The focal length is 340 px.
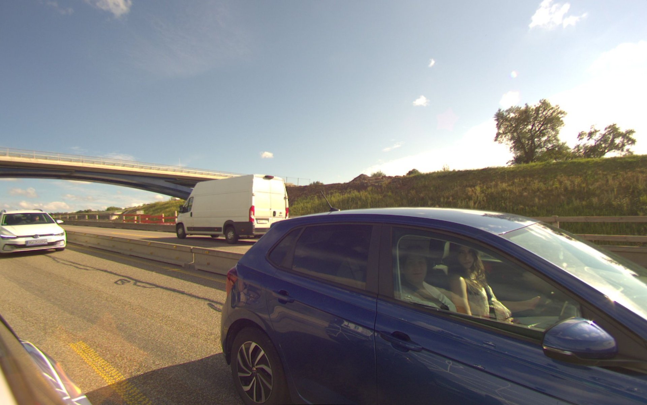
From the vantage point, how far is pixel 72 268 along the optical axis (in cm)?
860

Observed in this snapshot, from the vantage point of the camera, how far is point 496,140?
64.2 metres

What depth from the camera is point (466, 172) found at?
49323mm

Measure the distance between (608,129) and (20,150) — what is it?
77746 mm

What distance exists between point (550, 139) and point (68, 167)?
250 feet

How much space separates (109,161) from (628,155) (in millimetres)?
66827

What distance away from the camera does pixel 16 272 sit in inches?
322

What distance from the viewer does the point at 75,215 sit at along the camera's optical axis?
132 feet

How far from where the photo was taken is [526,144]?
190 feet

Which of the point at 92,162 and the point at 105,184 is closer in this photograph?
the point at 92,162

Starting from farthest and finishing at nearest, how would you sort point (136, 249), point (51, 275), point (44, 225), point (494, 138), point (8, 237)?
point (494, 138), point (44, 225), point (8, 237), point (136, 249), point (51, 275)

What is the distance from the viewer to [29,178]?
47333 millimetres

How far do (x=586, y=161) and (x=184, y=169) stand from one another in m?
58.0

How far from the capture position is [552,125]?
52987mm

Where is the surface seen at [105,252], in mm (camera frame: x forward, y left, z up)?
(11577, 7325, -1698)

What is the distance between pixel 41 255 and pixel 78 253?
1188 millimetres

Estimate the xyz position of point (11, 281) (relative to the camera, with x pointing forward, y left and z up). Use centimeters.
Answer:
(708, 646, -165)

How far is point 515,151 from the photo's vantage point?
60712 millimetres

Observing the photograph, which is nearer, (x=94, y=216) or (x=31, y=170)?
(x=94, y=216)

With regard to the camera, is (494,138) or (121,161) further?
(494,138)

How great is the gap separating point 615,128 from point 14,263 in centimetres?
6289

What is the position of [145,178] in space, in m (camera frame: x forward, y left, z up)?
(54.83, 28.22, 3.68)

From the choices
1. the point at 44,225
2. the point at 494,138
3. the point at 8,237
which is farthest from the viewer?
the point at 494,138
